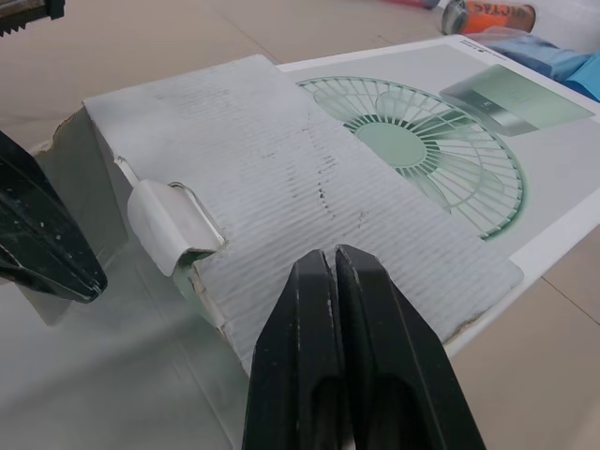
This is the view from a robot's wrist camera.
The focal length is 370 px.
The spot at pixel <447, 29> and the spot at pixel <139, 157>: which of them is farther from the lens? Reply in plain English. The spot at pixel <447, 29> is more distant.
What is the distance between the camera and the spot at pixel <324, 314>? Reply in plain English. It's roughly 7.0 centimetres from the lens.
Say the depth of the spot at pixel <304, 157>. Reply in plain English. Roughly 13.8 centimetres from the viewpoint.
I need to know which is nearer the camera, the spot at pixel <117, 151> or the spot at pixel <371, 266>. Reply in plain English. The spot at pixel <371, 266> is in front.
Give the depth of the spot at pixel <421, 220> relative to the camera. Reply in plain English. The depth is 12.3 centimetres.
